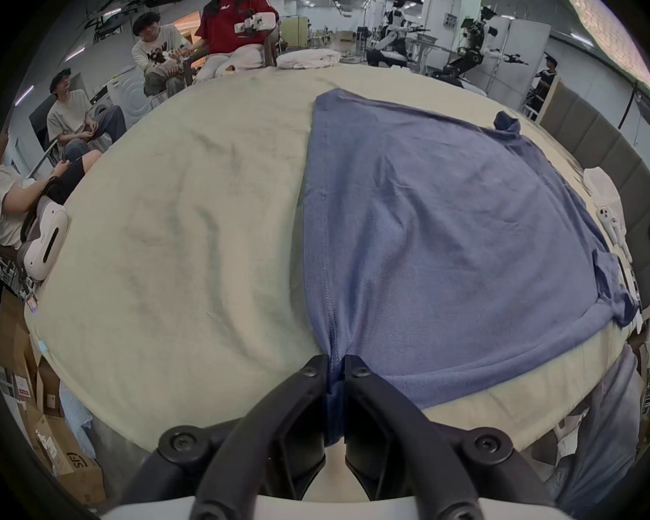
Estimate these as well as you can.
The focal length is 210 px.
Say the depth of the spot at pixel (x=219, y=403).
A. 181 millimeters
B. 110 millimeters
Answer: B. 110 millimeters
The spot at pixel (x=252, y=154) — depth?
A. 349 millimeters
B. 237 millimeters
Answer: B. 237 millimeters
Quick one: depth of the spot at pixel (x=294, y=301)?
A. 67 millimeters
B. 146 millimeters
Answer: B. 146 millimeters
